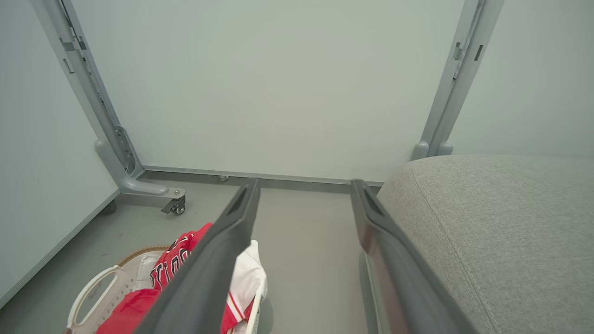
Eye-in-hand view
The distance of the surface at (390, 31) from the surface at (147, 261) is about 74.3 centimetres.
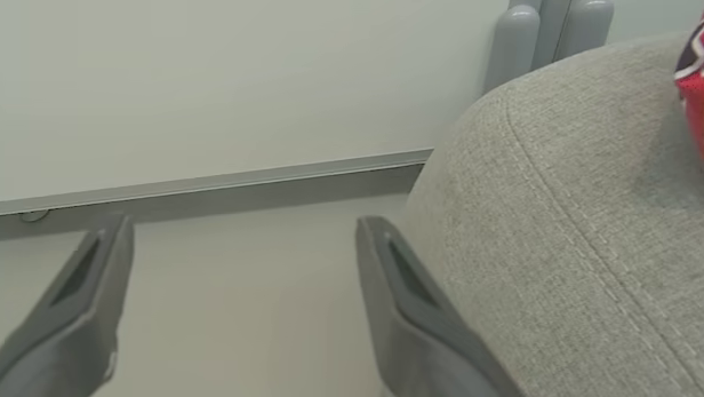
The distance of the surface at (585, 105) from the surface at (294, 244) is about 42.6 centimetres.
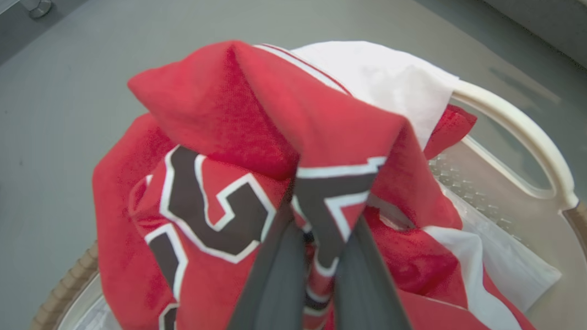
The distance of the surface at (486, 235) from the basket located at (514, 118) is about 9.4 centimetres.
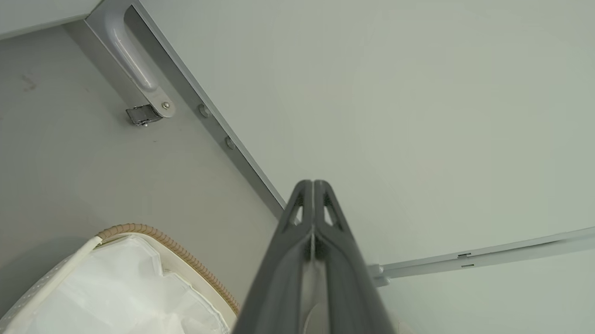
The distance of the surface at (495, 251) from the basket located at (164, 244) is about 84.8 centimetres.
